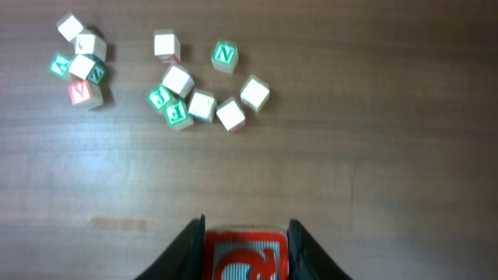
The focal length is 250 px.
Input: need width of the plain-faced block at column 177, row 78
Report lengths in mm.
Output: Roughly 42 millimeters.
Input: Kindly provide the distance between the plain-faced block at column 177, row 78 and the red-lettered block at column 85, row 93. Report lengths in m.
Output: Straight line: 0.133 meters.
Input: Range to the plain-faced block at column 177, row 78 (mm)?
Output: About 356 millimeters from the camera.
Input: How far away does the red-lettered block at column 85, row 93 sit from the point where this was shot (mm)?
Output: 359 millimeters.
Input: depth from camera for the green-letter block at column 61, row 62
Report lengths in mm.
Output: Its depth is about 366 millimeters.
